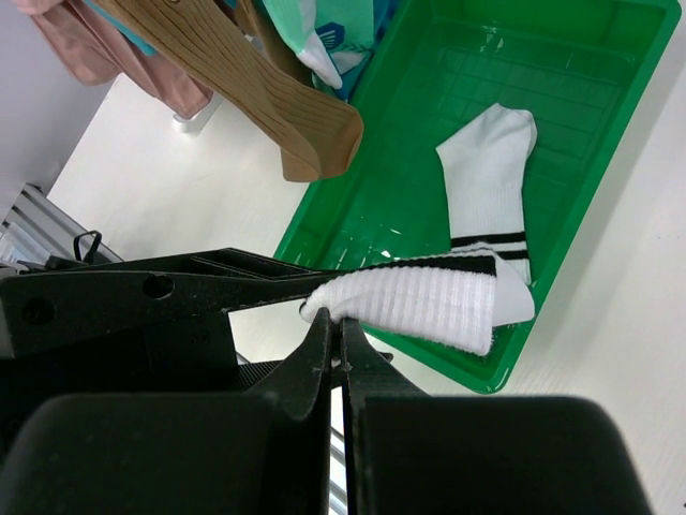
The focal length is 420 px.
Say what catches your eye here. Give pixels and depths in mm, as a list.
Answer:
- green tray (579, 64): 421 mm

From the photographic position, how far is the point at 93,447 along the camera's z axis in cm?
3.1

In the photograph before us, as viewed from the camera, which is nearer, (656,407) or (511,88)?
(656,407)

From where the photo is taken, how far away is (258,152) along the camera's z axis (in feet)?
1.765

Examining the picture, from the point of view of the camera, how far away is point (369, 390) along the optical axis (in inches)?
3.08

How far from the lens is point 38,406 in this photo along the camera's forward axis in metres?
0.123

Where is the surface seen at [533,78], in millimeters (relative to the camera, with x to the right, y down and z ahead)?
(201, -188, 434)

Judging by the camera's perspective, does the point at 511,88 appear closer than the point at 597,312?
No

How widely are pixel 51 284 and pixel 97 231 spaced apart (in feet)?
1.849

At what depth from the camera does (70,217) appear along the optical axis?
63.1 cm

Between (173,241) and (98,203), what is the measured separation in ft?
0.534

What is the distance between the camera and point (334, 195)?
0.459 m

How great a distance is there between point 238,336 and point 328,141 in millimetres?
260

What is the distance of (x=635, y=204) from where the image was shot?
382 millimetres

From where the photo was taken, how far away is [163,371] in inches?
6.42

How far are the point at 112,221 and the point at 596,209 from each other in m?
0.610

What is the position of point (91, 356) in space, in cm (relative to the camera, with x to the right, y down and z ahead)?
(-8.4, 3.3, 13.9)

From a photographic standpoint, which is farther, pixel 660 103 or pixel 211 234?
pixel 211 234
